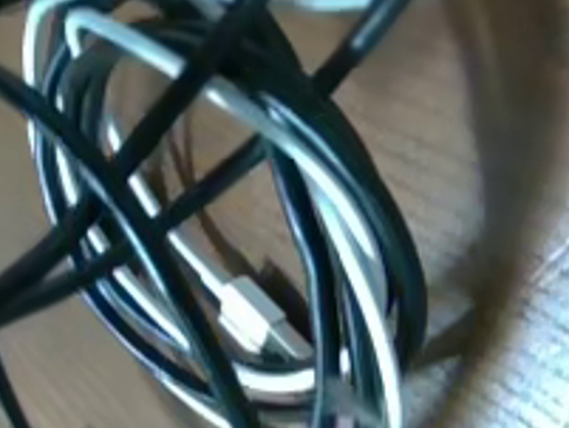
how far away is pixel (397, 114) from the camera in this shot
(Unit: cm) Its depth is about 17.5 centimetres.
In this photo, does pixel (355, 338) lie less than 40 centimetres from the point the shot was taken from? Yes.
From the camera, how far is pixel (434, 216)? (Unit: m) Depth: 0.173 metres.
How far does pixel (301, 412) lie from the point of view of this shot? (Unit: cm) Pixel (301, 412) sits about 19.7 centimetres away.
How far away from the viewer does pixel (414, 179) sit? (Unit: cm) I'd say 17.5 centimetres.
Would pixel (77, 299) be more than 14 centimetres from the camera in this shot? Yes.
